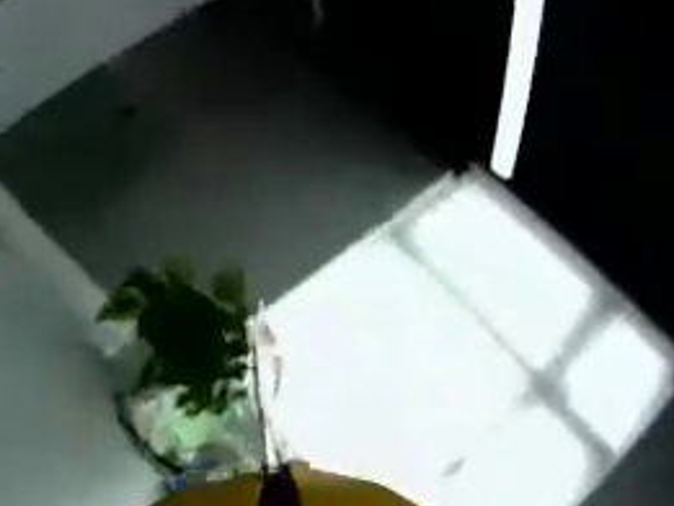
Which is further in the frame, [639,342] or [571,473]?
[639,342]

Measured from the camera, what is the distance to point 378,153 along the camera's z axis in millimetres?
3116

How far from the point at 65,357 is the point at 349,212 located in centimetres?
215.5

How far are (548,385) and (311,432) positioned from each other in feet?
3.761

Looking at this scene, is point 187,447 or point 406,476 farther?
point 406,476

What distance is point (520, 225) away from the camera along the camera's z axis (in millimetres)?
2888

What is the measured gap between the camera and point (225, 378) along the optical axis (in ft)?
3.806

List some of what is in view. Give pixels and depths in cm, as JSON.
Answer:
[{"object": "potted green plant", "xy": [184, 339], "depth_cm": 112.7}]

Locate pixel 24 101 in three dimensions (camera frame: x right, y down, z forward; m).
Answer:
(-1.727, -0.833, 2.611)

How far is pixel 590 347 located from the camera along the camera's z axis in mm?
2511

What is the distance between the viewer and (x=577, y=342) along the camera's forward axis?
2.533 m

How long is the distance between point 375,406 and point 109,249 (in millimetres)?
1670

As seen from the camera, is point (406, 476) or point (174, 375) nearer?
point (174, 375)

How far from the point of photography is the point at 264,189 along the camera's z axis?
3.022 m

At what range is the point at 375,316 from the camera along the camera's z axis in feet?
8.875

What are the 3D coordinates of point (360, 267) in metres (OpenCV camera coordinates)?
(0.121, 0.074, 2.846)

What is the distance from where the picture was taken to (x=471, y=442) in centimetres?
235.8

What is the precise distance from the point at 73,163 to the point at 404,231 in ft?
6.851
